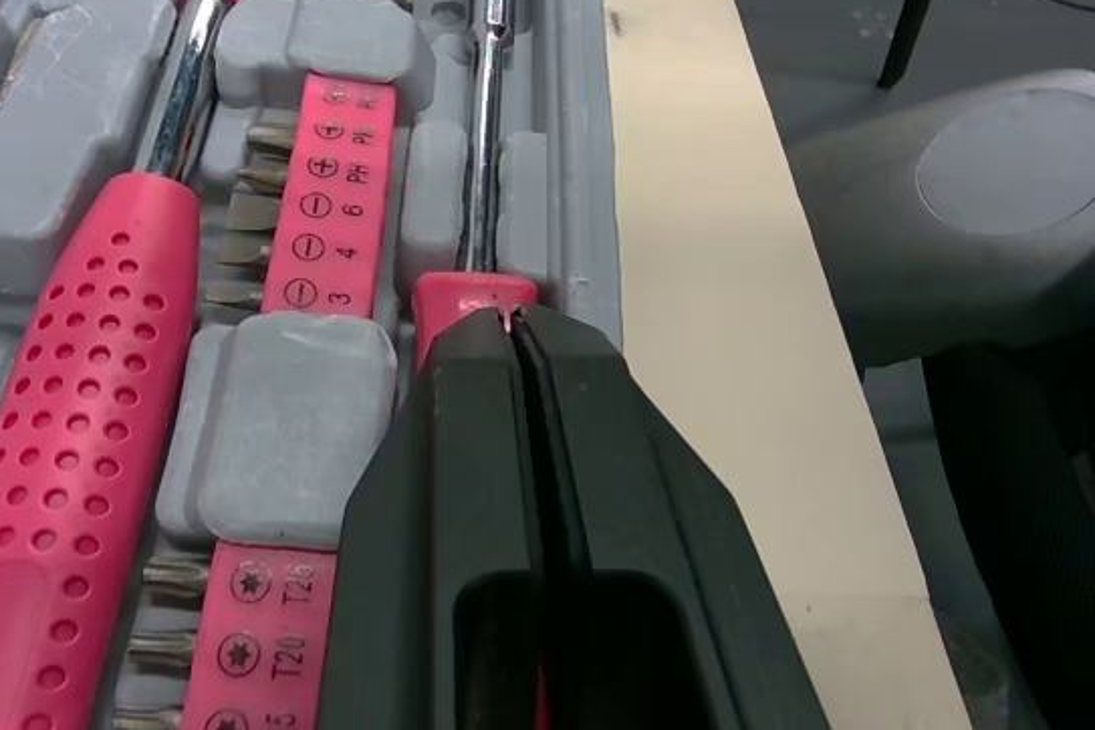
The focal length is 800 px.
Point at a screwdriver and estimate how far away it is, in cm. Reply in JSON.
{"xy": [21, 620], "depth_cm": 8.5}
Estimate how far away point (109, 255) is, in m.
0.11
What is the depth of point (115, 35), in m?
0.13
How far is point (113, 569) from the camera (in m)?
0.09
